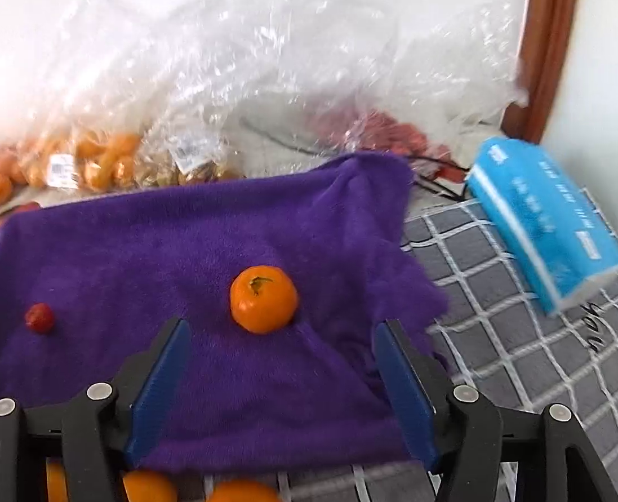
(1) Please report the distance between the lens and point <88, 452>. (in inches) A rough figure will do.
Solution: 2
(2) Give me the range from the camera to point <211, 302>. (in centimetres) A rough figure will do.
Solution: 23
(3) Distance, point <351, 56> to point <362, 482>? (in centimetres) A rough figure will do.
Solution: 28
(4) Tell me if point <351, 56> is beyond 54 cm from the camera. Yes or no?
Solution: no
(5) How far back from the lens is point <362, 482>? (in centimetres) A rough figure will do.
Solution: 16
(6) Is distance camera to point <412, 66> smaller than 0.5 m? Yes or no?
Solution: yes
